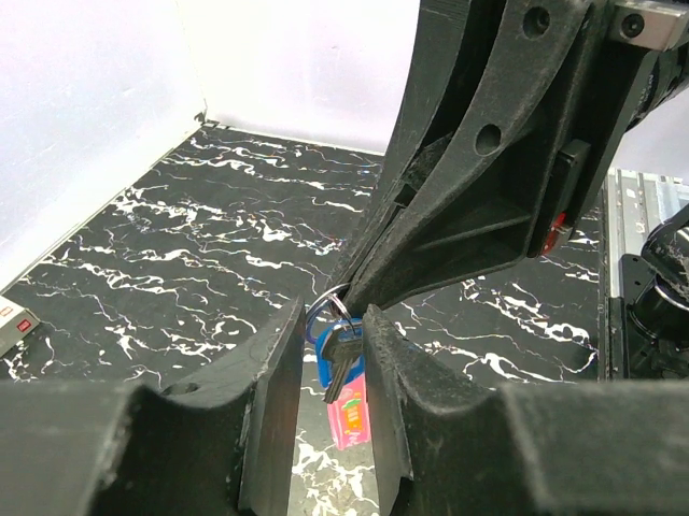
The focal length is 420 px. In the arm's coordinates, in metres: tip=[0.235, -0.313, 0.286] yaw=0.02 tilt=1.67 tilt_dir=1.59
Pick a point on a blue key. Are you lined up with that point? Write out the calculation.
Blue key: at (326, 349)
Spot straight below the gripper: (334, 345)
Error right in the picture ≈ -0.003 m
Error up in the picture ≈ -0.001 m
Picture right, in the arm's axes = (cos(yaw), sin(yaw)) = (cos(0.02), sin(0.02)) = (1.000, 0.020)
Picture up, in the arm's axes = (-sin(yaw), cos(yaw)) = (-0.020, 1.000)
Move = error right × picture right + error up × picture up = -0.003 × (1.000, 0.020) + (-0.001) × (-0.020, 1.000) = (-0.003, -0.001) m
New position = tip + move = (0.235, -0.313) + (-0.003, -0.001) = (0.232, -0.314) m
Length of the move = √((-0.003)² + (-0.001)²) = 0.003 m
Lined up (within 0.02 m)? 0.003 < 0.02, so yes
